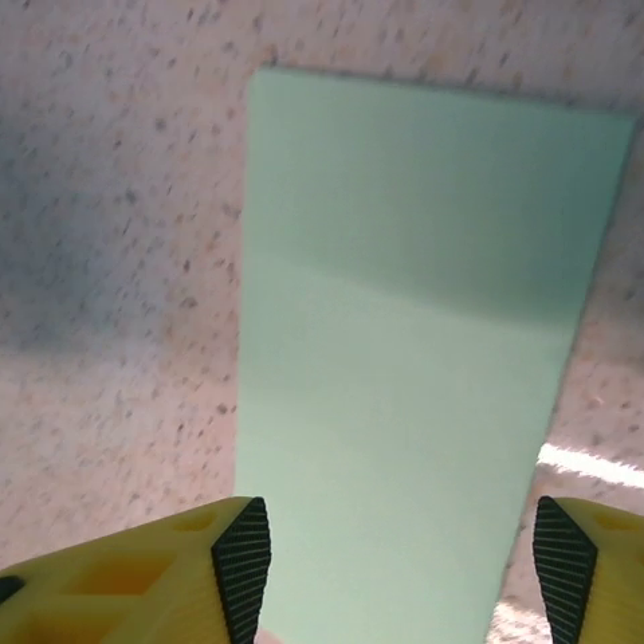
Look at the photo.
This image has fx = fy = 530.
Prompt: Is the pale mint-green paper sheet at (x=423, y=224) within a radius of 10 centimetres around the gripper fingertips?
Response: Yes.

